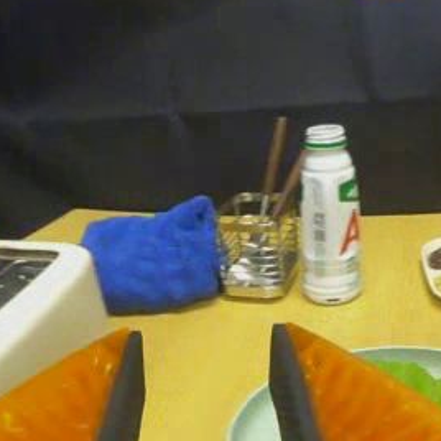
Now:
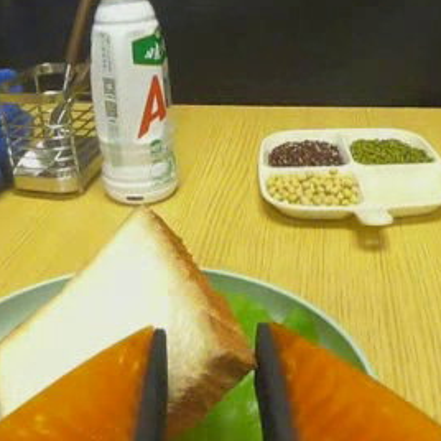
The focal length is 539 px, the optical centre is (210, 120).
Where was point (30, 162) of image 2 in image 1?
[238, 274]
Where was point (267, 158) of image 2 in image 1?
[429, 262]
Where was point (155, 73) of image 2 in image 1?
[354, 207]
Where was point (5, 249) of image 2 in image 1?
[238, 347]
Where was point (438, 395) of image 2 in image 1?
out of view
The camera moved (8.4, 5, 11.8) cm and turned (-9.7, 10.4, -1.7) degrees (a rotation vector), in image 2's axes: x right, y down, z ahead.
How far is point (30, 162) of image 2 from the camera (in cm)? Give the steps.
Same point in image 1: (238, 274)
Lens distortion: too large to triangulate
Estimated depth ≈ 45.2 cm
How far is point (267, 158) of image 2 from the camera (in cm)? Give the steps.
Same point in image 1: (429, 262)
Lens distortion: too large to triangulate
Estimated depth ≈ 48.3 cm
